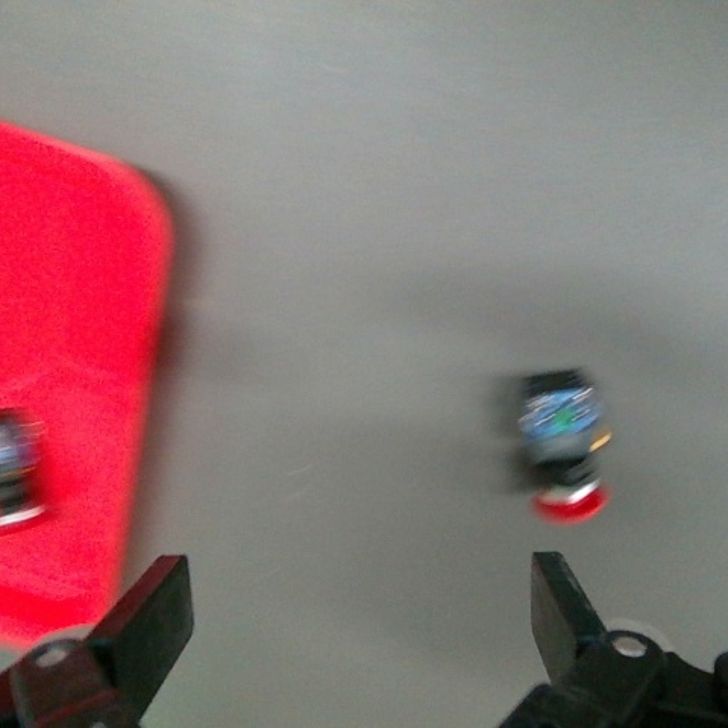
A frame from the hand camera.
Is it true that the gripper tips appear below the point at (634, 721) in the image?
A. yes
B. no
B
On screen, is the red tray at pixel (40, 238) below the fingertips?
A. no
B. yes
A
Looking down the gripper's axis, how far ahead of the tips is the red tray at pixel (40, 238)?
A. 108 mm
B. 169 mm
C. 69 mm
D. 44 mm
B
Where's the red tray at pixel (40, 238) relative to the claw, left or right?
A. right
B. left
B
